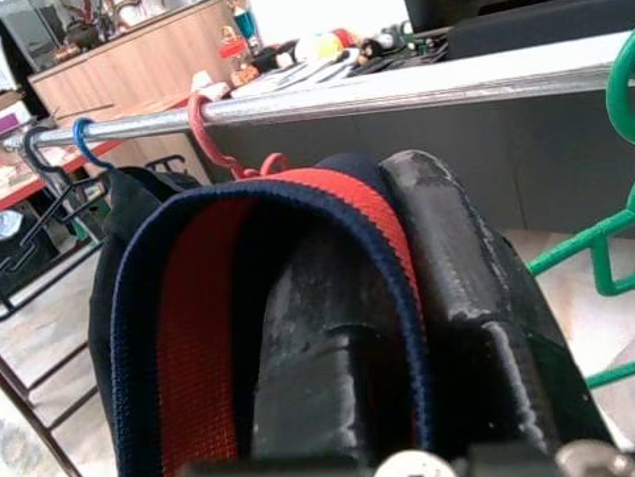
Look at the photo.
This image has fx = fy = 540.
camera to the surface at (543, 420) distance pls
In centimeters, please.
About 6.3 cm.
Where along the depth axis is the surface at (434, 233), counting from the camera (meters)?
That's 0.068 m.
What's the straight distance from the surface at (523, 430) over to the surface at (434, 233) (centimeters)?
My estimate is 2.5 cm.
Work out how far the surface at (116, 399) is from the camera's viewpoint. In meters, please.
Approximately 0.086 m.
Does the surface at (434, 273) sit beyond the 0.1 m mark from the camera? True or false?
False.
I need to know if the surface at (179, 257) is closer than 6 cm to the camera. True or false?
False.
